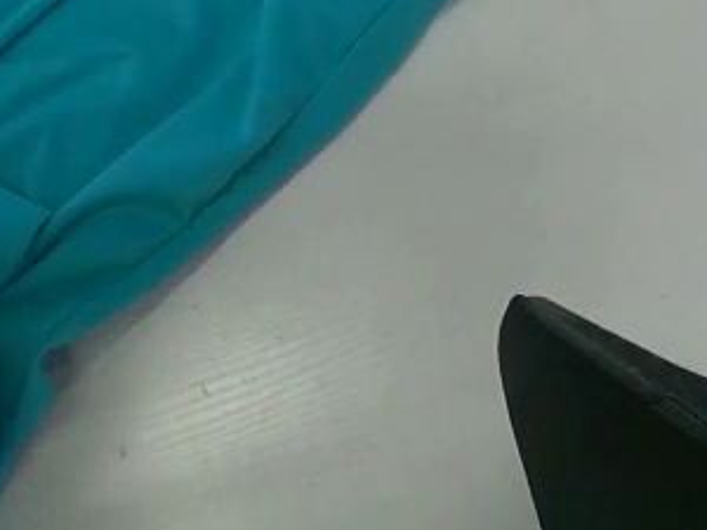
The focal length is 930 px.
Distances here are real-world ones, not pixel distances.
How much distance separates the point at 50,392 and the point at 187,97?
0.421 ft

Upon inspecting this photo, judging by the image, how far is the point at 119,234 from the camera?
0.333 meters

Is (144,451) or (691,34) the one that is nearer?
(144,451)

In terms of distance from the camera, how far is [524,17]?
0.384 meters

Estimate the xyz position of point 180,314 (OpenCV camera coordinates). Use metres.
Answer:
(-0.068, 0.019, 0.360)

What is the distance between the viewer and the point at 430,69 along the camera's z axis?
380 millimetres

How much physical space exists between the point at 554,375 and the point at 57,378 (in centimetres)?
26.8

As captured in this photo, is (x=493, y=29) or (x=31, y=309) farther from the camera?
(x=493, y=29)

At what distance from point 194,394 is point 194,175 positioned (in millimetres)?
84

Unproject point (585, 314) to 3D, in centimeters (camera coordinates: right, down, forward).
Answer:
(8.4, 1.8, 36.1)

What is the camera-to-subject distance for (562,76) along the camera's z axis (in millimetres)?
379

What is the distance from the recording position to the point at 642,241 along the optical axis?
0.366 m

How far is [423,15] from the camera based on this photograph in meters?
0.379

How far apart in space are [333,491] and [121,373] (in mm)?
91

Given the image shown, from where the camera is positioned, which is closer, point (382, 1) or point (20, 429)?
point (20, 429)

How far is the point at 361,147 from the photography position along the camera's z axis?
1.224 ft

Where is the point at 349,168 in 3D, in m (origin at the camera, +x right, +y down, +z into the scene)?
(-0.002, -0.039, 0.372)

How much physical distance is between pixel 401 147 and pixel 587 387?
0.861 feet

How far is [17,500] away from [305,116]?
185 mm

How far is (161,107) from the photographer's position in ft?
1.205

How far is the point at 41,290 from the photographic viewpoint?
327mm
